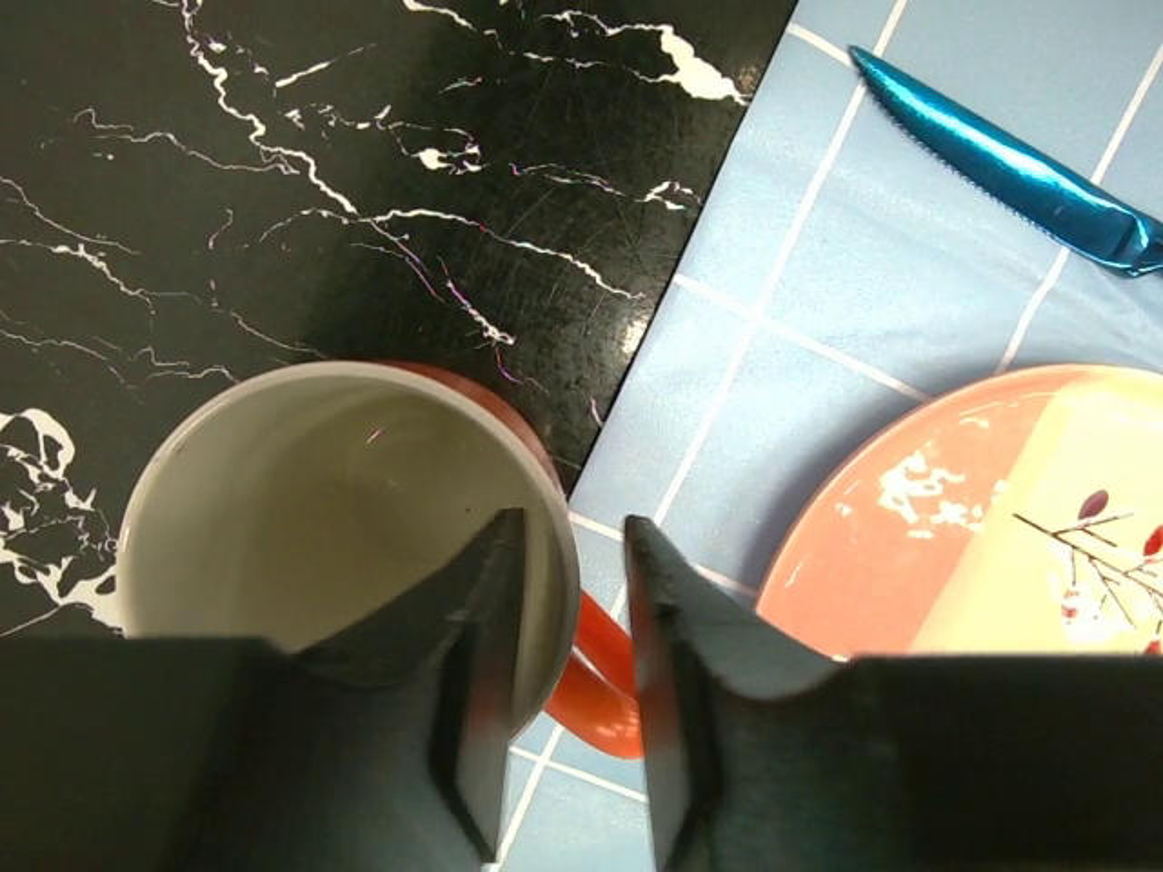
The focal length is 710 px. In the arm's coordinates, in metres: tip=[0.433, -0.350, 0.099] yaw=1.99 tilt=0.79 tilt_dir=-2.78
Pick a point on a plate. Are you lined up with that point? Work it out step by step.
Plate: pixel (994, 525)
Going straight down, the gripper lands at: (562, 484)
Error right in the picture: about 0.142 m
Error up in the picture: about -0.012 m
Picture right, in the arm's axes = (cos(yaw), sin(yaw)) = (cos(1.99), sin(1.99)) = (-0.407, 0.913)
Picture up, in the arm's axes = (-sin(yaw), cos(yaw)) = (-0.913, -0.407)
Move = error right * picture right + error up * picture up = 0.142 * (-0.407, 0.913) + (-0.012) * (-0.913, -0.407) = (-0.047, 0.135) m
Target = tip + move = (0.433, -0.350) + (-0.047, 0.135) = (0.386, -0.215) m
Distance to move = sqrt((-0.047)^2 + 0.135^2) = 0.143 m
Lined up (within 0.02 m)? 0.143 >= 0.02, so no
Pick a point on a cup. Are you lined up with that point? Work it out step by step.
Cup: pixel (320, 485)
Going straight down, the gripper lands at: (562, 484)
Error right in the picture: about -0.066 m
Error up in the picture: about 0.004 m
Picture right, in the arm's axes = (cos(yaw), sin(yaw)) = (cos(1.99), sin(1.99)) = (-0.407, 0.913)
Picture up, in the arm's axes = (-sin(yaw), cos(yaw)) = (-0.913, -0.407)
Move = error right * picture right + error up * picture up = -0.066 * (-0.407, 0.913) + 0.004 * (-0.913, -0.407) = (0.023, -0.062) m
Target = tip + move = (0.433, -0.350) + (0.023, -0.062) = (0.456, -0.412) m
Distance to move = sqrt(0.023^2 + (-0.062)^2) = 0.066 m
Lined up (within 0.02 m)? 0.066 >= 0.02, so no
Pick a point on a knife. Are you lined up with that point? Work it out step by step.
Knife: pixel (1109, 231)
Going straight down, the gripper lands at: (562, 484)
Error right in the picture: about 0.174 m
Error up in the picture: about 0.084 m
Picture right, in the arm's axes = (cos(yaw), sin(yaw)) = (cos(1.99), sin(1.99)) = (-0.407, 0.913)
Picture up, in the arm's axes = (-sin(yaw), cos(yaw)) = (-0.913, -0.407)
Move = error right * picture right + error up * picture up = 0.174 * (-0.407, 0.913) + 0.084 * (-0.913, -0.407) = (-0.148, 0.125) m
Target = tip + move = (0.433, -0.350) + (-0.148, 0.125) = (0.285, -0.225) m
Distance to move = sqrt((-0.148)^2 + 0.125^2) = 0.194 m
Lined up (within 0.02 m)? 0.194 >= 0.02, so no
